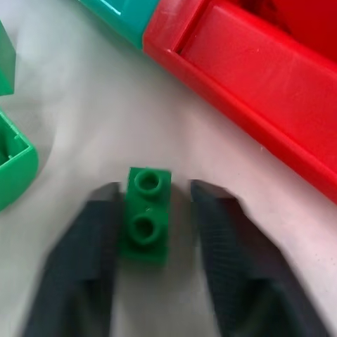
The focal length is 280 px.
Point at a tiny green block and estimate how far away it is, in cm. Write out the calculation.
Location: (147, 214)
Edges: (142, 261), (152, 168)
Size in the image = sqrt((152 - 142)^2 + (261 - 168)^2) = 94 px
Real size ≈ 3.1 cm
Distance from the camera = focal length * real size / size in the image = 280 * 3.1 / 94 = 9.2 cm
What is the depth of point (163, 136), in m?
0.118
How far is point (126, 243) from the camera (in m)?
0.090
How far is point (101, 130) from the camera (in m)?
0.121
